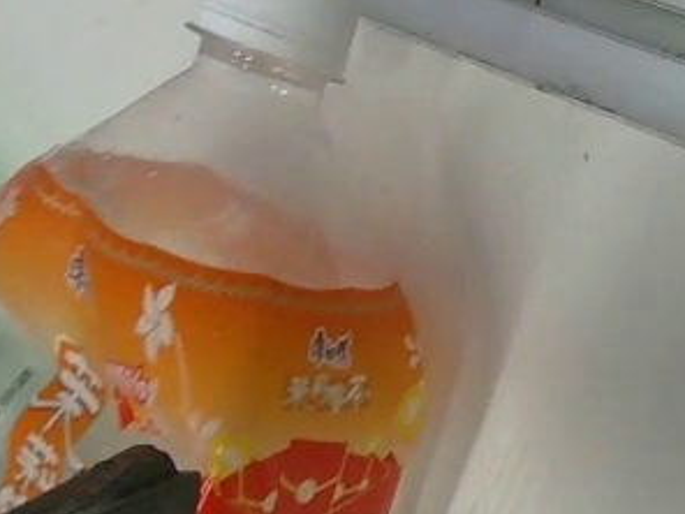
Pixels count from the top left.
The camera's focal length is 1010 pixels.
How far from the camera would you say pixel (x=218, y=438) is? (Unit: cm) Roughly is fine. approximately 17cm
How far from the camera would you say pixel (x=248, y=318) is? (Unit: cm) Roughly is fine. approximately 18cm
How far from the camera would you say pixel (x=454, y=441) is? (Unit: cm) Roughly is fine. approximately 21cm
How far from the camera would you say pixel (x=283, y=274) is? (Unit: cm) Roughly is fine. approximately 18cm
